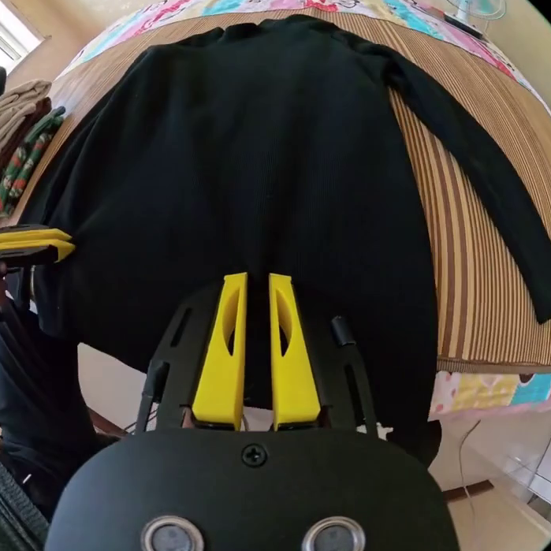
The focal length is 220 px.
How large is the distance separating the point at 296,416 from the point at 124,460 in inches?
1.97

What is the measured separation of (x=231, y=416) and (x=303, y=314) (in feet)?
0.17

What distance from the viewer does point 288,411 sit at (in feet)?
0.20

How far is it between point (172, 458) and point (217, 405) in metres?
0.02

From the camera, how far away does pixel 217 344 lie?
0.259ft

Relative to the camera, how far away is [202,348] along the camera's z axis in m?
0.08

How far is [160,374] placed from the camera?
0.217 feet

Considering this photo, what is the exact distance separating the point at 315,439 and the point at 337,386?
0.02 m

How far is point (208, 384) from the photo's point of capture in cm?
6.5

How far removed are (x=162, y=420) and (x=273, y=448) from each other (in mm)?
33

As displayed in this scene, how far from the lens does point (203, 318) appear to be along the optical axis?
90 mm

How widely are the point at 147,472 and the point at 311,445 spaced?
4.1 cm

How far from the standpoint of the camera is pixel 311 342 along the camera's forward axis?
8.3 centimetres

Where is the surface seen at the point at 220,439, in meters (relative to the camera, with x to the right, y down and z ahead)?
(-0.013, 0.040, 0.044)

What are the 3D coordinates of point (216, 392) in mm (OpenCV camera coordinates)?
(-18, 37, 63)

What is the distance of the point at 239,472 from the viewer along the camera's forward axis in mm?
38

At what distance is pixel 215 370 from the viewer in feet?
0.23

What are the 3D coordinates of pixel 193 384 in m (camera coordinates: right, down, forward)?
(-0.026, 0.036, 0.064)
